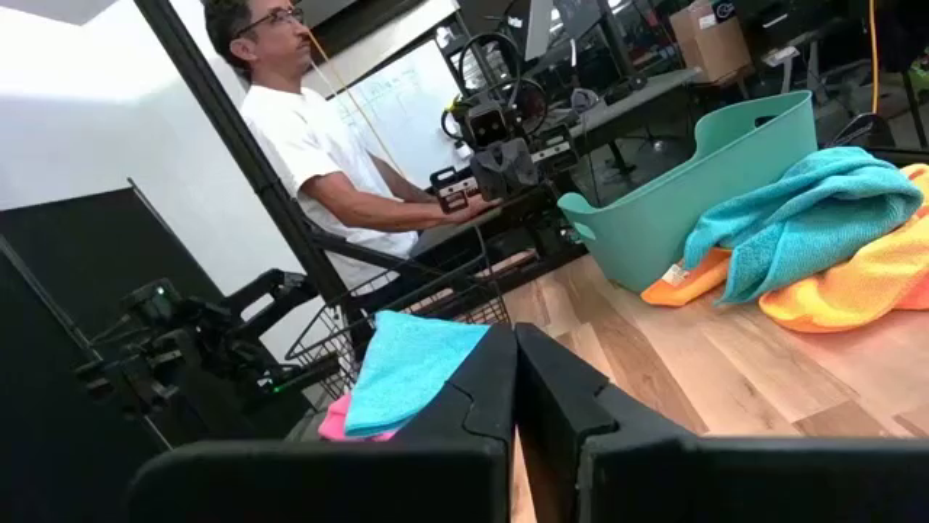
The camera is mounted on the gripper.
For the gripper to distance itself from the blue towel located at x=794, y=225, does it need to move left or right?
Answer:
left
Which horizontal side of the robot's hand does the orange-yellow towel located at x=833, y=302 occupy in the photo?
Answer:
right
